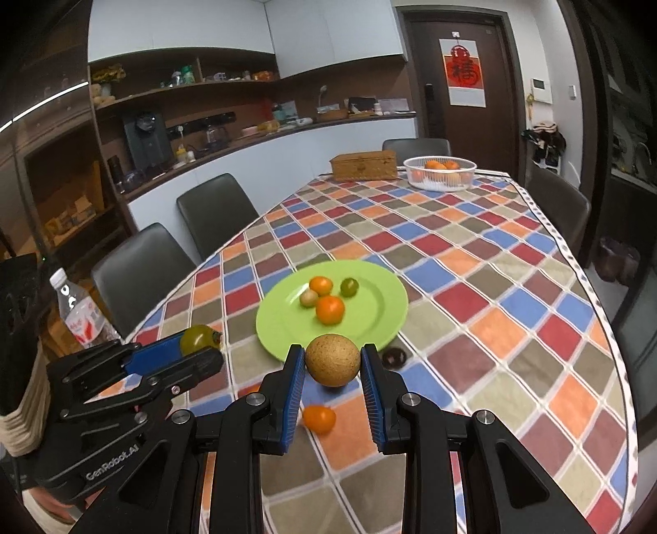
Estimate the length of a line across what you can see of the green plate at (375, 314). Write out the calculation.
Actual size: about 21.6 cm
Opposite edges: (256, 317), (407, 297)
Apparent size = sqrt((407 - 256)^2 + (317 - 297)^2) = 152 px
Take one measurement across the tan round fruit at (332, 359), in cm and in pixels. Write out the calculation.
Actual size: about 2.5 cm
Opposite edges: (332, 333), (332, 386)
Apparent size = 386 - 333 = 53 px
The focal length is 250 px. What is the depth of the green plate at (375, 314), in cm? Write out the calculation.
Distance = focal length * actual size / apparent size = 250 * 21.6 / 152 = 35.5 cm
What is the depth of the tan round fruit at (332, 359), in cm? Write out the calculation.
Distance = focal length * actual size / apparent size = 250 * 2.5 / 53 = 11.8 cm
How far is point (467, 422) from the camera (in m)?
0.07
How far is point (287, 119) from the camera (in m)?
1.97
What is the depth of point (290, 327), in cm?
34.9
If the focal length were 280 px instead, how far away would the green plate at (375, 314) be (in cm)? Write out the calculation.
Distance = focal length * actual size / apparent size = 280 * 21.6 / 152 = 39.8 cm
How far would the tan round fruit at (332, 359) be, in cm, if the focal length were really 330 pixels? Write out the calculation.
Distance = focal length * actual size / apparent size = 330 * 2.5 / 53 = 15.6 cm
